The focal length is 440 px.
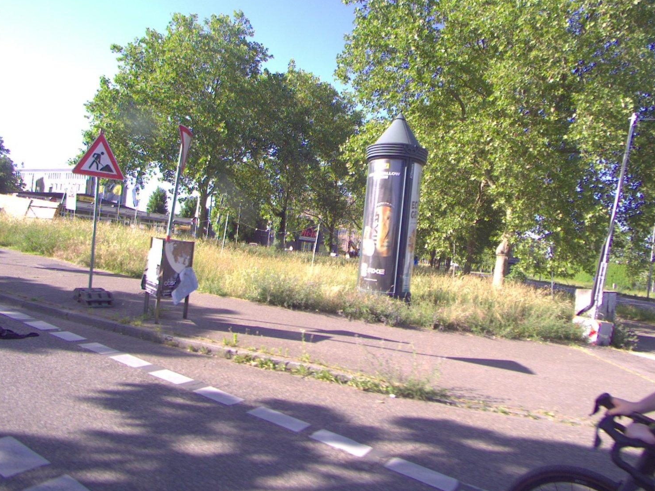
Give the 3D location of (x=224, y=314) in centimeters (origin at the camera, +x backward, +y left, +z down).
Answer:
(-825, 195, 126)

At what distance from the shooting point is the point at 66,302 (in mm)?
7576

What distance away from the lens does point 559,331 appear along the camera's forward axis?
10.7m

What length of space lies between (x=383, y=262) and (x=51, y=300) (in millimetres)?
7434

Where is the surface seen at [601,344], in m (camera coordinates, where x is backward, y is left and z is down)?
(-11.39, -7.25, 2.51)

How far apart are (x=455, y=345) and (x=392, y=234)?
12.5 feet

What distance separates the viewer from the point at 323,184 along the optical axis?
4950 cm

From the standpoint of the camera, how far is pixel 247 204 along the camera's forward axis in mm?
33162

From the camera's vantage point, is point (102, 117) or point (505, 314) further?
point (102, 117)

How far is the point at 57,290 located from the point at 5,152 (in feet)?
185

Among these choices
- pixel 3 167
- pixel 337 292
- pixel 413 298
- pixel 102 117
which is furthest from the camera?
pixel 3 167

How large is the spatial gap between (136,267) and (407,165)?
7558 mm

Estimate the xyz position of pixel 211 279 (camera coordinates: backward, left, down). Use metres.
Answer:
(-10.47, 2.78, 0.78)

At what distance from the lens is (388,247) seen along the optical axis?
1156cm

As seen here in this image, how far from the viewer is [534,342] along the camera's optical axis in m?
10.4

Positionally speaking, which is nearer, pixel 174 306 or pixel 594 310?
pixel 174 306

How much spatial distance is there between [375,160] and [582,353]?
266 inches

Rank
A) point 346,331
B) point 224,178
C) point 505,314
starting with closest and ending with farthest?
point 346,331 → point 505,314 → point 224,178

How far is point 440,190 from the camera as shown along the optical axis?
20.0m

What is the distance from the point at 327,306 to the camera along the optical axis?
32.2ft

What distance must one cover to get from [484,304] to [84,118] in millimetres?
29824

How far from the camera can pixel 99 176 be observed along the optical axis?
759 centimetres
